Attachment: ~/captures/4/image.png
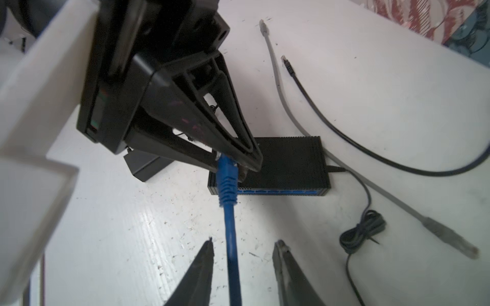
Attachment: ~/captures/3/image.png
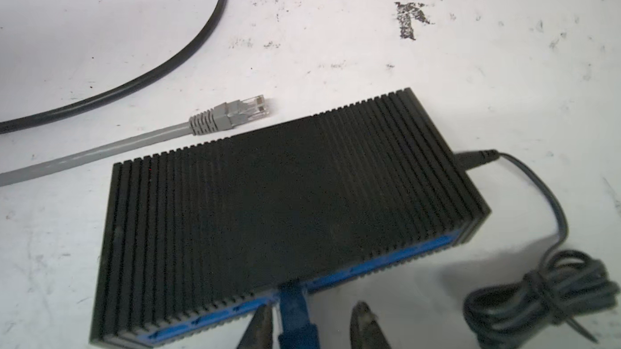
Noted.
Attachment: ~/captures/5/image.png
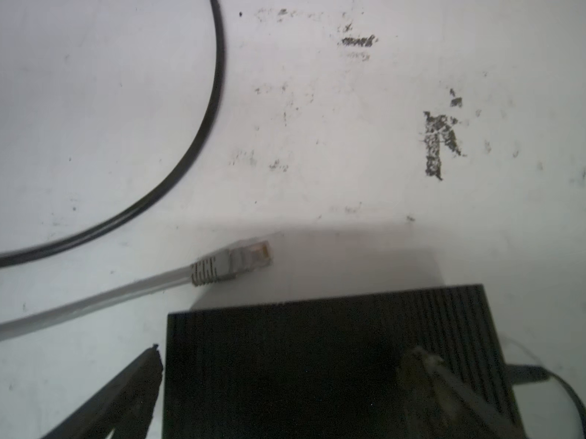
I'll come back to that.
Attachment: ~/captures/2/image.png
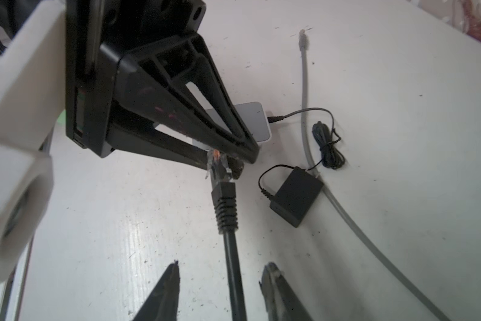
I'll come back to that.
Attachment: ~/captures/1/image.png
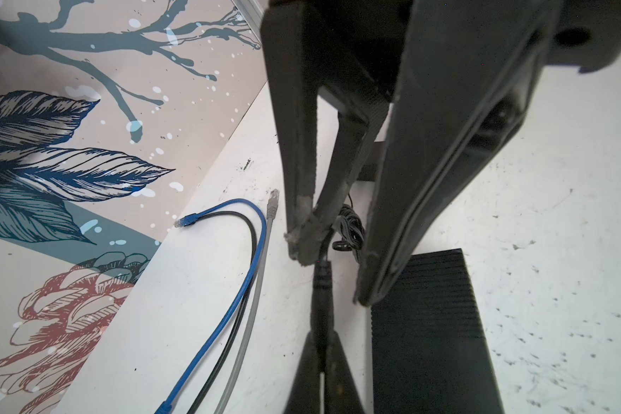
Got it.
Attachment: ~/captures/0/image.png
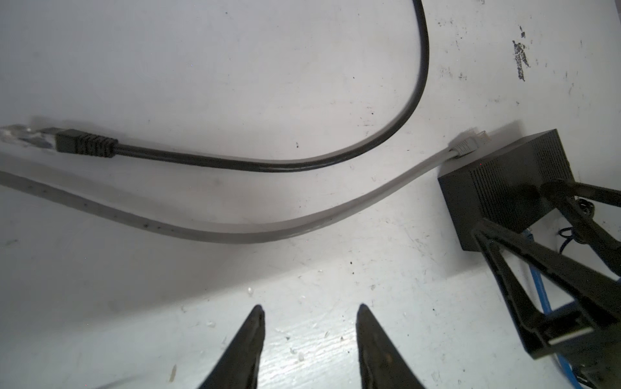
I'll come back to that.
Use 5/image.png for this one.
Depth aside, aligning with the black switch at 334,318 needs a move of 2.2 cm to the right and 0.4 cm up.
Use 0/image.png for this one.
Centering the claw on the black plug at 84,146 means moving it 11.9 cm to the left and 5.5 cm up.
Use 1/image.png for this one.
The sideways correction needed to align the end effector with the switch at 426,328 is 6.7 cm to the right.
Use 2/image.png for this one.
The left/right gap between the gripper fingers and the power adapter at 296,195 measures 7.9 cm to the right.
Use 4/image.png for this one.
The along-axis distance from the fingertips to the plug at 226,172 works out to 2.7 cm.
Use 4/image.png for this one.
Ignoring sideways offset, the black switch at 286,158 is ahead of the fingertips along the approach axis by 12.1 cm.
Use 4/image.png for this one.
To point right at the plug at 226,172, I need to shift 0.9 cm to the left and 2.8 cm up.
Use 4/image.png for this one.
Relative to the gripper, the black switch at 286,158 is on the right.
